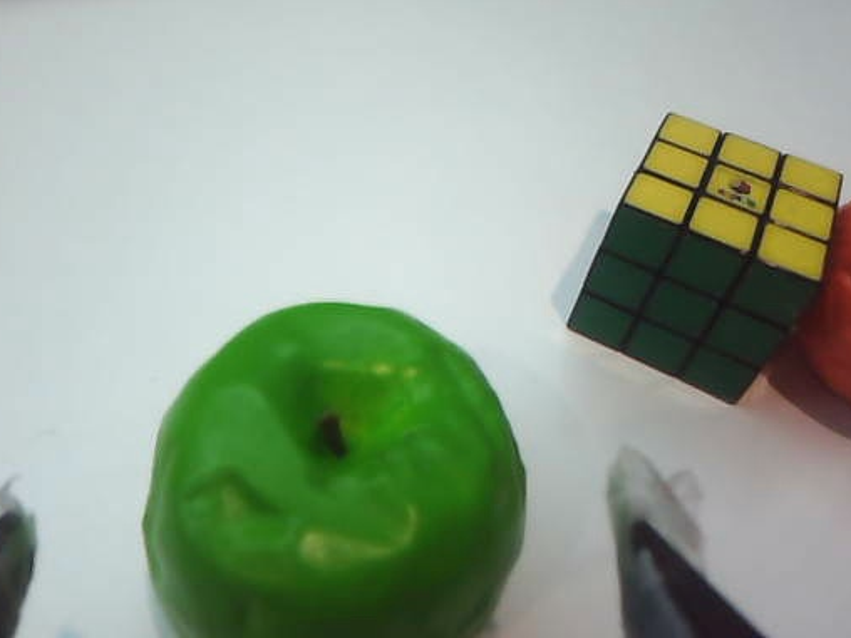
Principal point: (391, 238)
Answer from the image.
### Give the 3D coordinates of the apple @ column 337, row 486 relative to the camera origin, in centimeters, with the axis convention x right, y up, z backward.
[-0.9, -4.4, -13.4]

